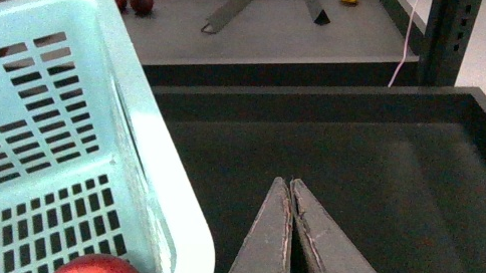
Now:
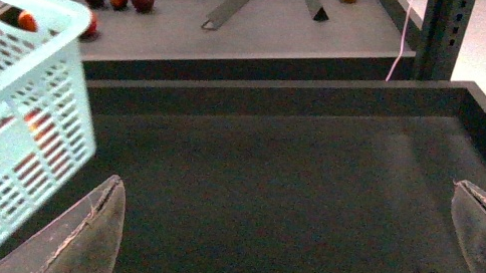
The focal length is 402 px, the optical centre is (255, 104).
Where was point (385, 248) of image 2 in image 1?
[389, 261]
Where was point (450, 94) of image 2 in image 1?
[454, 101]
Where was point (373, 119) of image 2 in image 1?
[375, 126]
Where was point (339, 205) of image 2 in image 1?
[342, 215]
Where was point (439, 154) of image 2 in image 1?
[443, 162]
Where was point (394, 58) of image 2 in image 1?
[397, 63]
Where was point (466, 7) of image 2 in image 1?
[471, 12]
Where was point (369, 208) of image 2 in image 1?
[372, 219]
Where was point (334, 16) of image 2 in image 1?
[336, 19]
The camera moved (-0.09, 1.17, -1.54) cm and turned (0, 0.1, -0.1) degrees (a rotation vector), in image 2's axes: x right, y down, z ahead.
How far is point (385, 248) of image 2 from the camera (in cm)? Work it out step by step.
In image 1: (389, 261)
Lens distortion: small
Corrected for the turn = (389, 261) rotated by (0, -0.1, 0.1) degrees = (388, 261)
Parallax in y = 261 − 248 = 13 px
Pixels from centre = 261 − 104 = 157 px
Depth = (focal length × move down − pixels from centre × move ahead) ÷ parallax = (402 × 1.17 − 157 × (-1.54)) ÷ 13 = (470.34 − (-241.78)) ÷ 13 = 712.12 ÷ 13 = 54.8 cm
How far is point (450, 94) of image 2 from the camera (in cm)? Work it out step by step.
In image 1: (454, 101)
Lens distortion: small
Corrected for the turn = (454, 101) rotated by (0, -0.1, 0.1) degrees = (453, 101)
Parallax in y = 101 − 94 = 7 px, too small to triangulate
Estimated depth ≈ 78.3 cm
